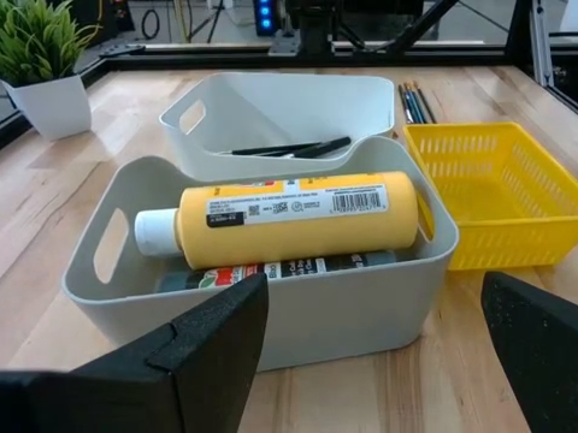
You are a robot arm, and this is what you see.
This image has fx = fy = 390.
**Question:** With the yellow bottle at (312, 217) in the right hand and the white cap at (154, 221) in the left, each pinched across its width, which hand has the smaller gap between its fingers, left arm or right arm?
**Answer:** Left arm

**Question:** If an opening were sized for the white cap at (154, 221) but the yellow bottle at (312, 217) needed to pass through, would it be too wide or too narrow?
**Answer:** Too narrow

